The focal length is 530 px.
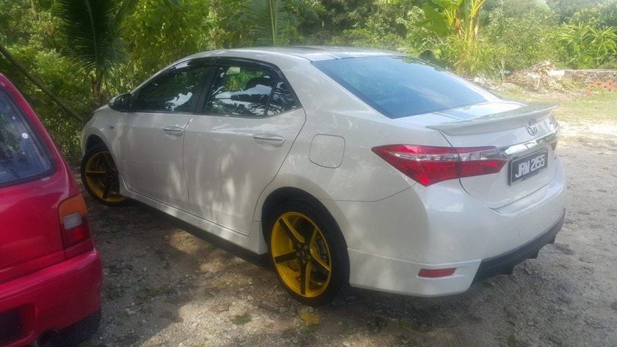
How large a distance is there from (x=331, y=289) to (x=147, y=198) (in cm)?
216

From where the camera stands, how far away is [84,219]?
270 cm

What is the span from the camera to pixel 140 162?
4.63m

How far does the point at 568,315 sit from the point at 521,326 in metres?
0.38

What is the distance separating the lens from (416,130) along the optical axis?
286 centimetres

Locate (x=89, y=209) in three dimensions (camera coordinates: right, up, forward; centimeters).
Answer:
(-222, -37, 541)

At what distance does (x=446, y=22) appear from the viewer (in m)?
13.4

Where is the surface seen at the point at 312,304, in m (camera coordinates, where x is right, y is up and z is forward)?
(0.03, -0.85, 3.46)

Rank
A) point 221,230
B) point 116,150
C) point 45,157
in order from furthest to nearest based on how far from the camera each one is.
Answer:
point 116,150 > point 221,230 > point 45,157

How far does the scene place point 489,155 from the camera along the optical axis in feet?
9.35

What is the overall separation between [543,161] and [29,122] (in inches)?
116

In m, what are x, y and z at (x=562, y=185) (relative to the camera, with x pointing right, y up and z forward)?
(1.66, -0.08, 3.49)

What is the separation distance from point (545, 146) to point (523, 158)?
352 millimetres

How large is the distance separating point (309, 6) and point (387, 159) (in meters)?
11.2

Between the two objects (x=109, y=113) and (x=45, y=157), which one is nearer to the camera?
(x=45, y=157)

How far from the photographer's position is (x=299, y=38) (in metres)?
11.1

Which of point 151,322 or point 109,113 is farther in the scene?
point 109,113

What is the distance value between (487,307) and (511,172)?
1098mm

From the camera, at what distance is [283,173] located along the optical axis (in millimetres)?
3332

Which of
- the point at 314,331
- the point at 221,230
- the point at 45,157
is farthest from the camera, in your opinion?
the point at 221,230

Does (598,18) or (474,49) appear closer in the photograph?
(474,49)

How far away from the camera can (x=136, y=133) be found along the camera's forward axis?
4637 mm

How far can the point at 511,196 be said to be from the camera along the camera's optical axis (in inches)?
118
